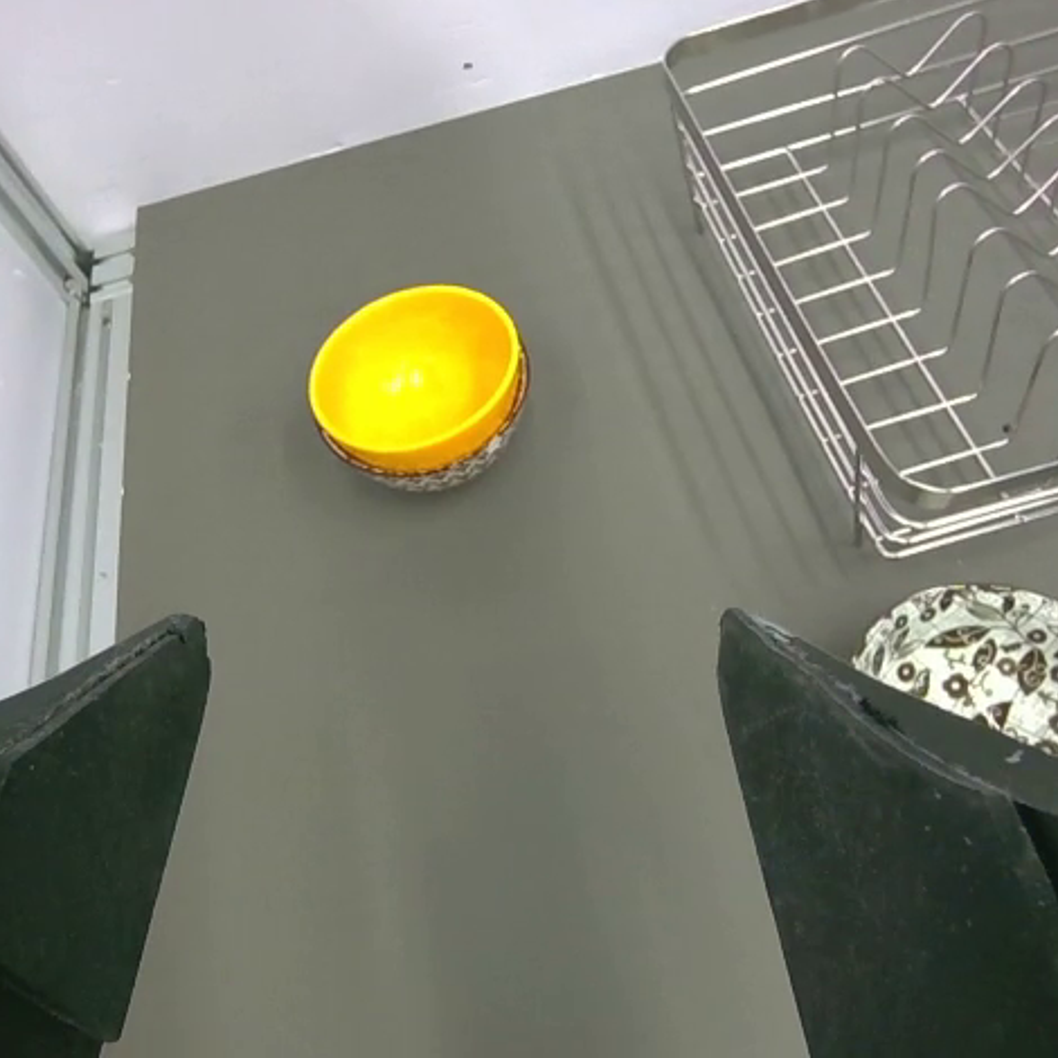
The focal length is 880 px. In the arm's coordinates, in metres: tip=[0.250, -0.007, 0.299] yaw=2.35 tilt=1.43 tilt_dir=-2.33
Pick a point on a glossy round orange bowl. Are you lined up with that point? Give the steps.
Glossy round orange bowl: at (419, 372)
Where the gripper would land if lowered vertically: (591, 894)
Offset right in the image ≈ -0.072 m
Offset up in the image ≈ 0.268 m
Image right, in the arm's axes = (cos(yaw), sin(yaw)) = (cos(2.35), sin(2.35)) = (-0.703, 0.711)
Image up, in the arm's axes = (-sin(yaw), cos(yaw)) = (-0.711, -0.703)
Move = offset right × image right + offset up × image up = -0.072 × (-0.703, 0.711) + 0.268 × (-0.711, -0.703) = (-0.140, -0.240) m
Target = tip + move = (0.250, -0.007) + (-0.140, -0.240) = (0.110, -0.247) m
Length of the move = √((-0.140)² + (-0.240)²) = 0.278 m
Lined up (within 0.02 m)? 0.278 ≥ 0.02, so no
